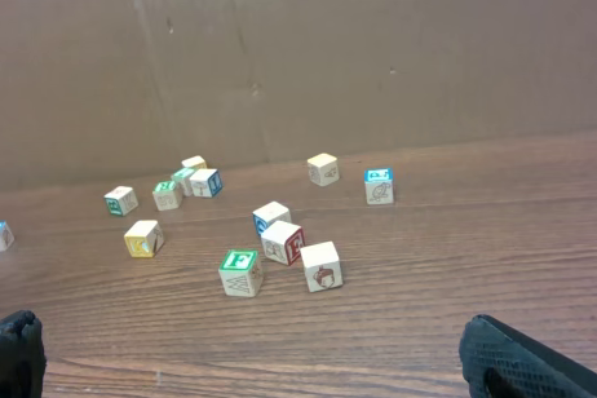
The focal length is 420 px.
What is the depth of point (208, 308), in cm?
38.4
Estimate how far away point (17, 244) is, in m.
0.58
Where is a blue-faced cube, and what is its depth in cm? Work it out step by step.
Position in the image: (376, 176)
Endpoints: (379, 168), (379, 203)
Size in pixels = 203 − 168 = 35 px
Actual size ≈ 4.0 cm
Depth = focal length × actual size / size in pixels = 420 × 4.0 / 35 = 48.0 cm
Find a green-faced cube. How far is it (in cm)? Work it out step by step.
Position in the image: (242, 273)
Endpoints: (240, 250), (240, 295)
Size in pixels = 295 − 250 = 45 px
Actual size ≈ 4.1 cm
Depth = focal length × actual size / size in pixels = 420 × 4.1 / 45 = 38.3 cm
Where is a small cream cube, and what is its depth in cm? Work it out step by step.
Position in the image: (322, 262)
Endpoints: (317, 245), (326, 288)
Size in pixels = √((326 − 317)² + (288 − 245)²) = 44 px
Actual size ≈ 3.8 cm
Depth = focal length × actual size / size in pixels = 420 × 3.8 / 44 = 36.3 cm
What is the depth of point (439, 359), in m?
0.29
